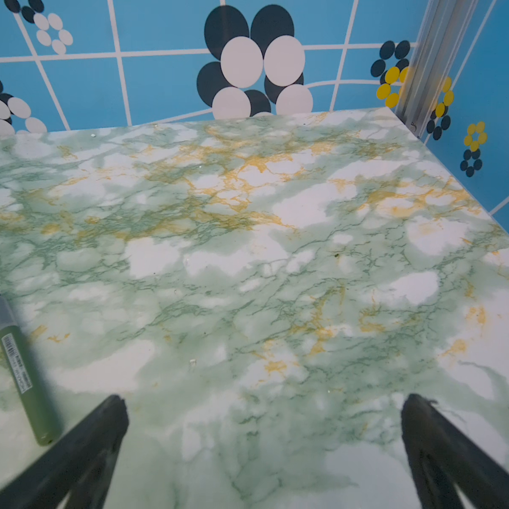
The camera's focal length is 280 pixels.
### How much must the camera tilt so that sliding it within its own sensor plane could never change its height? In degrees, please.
~40°

